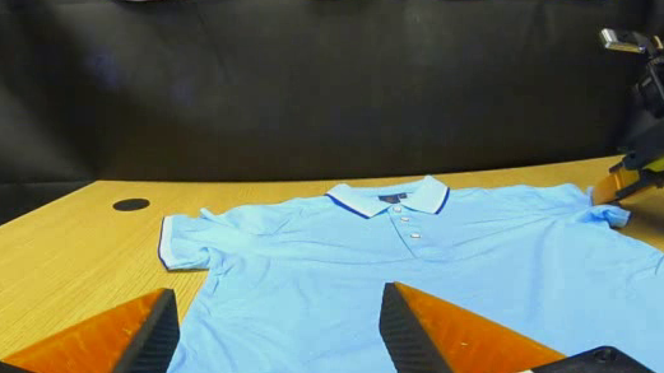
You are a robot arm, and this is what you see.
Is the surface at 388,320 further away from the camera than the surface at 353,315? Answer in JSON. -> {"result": false}
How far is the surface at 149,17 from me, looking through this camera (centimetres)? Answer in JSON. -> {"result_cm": 54}
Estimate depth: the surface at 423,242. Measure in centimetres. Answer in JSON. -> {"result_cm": 38}
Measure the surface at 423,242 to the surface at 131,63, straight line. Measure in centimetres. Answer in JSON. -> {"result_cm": 52}
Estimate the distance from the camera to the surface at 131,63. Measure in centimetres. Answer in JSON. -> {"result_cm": 56}
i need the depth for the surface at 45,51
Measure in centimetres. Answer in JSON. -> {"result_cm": 53}
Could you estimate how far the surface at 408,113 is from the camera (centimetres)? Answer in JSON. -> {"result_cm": 62}
